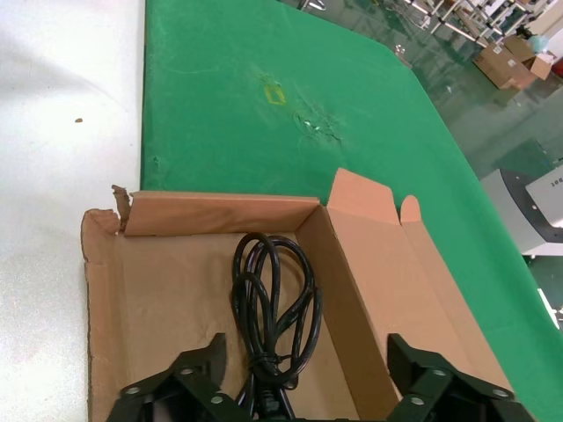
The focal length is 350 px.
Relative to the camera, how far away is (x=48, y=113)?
317mm

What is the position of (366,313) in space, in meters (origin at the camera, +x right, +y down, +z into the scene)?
(0.071, 0.086, 0.295)

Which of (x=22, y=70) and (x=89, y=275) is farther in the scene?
(x=22, y=70)

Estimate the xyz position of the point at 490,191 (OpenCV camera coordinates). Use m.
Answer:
(1.209, -0.127, 1.997)

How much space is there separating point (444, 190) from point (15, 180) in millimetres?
577

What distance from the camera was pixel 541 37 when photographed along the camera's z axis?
3.978 metres

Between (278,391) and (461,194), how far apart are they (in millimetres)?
502

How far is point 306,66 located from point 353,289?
0.419 meters

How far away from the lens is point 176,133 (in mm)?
368

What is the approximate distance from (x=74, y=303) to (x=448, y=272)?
1.409 ft

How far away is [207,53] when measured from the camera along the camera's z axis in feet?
1.544

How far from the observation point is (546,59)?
4.135m

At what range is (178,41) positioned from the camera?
45.3cm

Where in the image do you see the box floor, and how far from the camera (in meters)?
(168,291), 0.273 meters

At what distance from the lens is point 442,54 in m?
3.706

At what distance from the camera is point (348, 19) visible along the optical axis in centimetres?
302.6

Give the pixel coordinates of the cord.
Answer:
(268, 291)

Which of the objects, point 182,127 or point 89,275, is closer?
point 89,275

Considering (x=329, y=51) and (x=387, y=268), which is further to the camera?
(x=329, y=51)
